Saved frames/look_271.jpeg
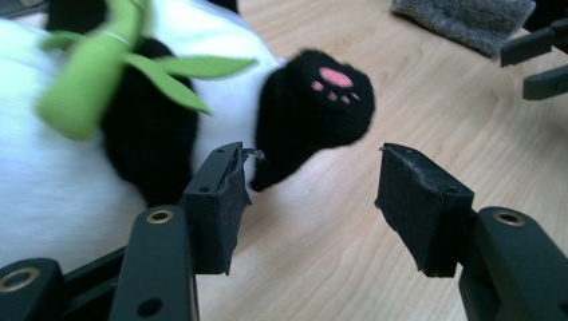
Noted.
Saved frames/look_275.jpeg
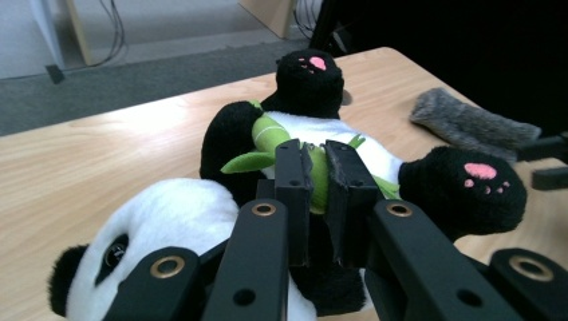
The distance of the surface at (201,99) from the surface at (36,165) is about 7.2 inches.
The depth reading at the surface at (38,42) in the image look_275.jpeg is 53.5 inches.
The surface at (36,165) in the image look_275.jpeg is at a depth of 10.5 inches.
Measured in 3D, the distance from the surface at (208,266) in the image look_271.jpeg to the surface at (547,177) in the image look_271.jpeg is 13.4 inches.
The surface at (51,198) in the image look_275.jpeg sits 9.8 inches from the camera.
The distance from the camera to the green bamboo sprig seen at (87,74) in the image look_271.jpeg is 4.1 inches.
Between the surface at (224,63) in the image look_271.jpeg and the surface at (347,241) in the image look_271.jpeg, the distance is 6.0 inches.
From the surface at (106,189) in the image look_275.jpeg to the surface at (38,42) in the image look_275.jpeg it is 62.7 inches.
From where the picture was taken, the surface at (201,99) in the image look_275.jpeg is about 14.8 inches away.
